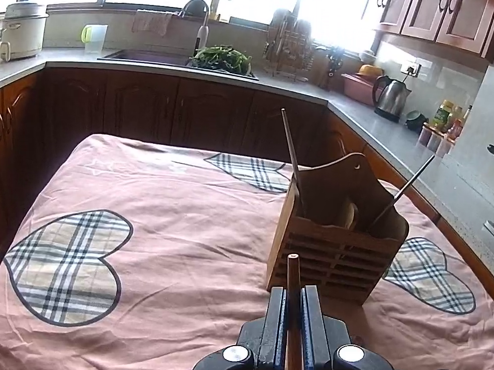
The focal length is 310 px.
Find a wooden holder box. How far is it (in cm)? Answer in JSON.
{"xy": [345, 262], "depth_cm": 37.1}
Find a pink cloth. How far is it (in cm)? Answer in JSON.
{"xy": [190, 268], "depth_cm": 37.4}
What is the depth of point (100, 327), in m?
0.258
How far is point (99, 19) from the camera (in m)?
1.321
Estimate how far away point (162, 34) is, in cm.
147.5
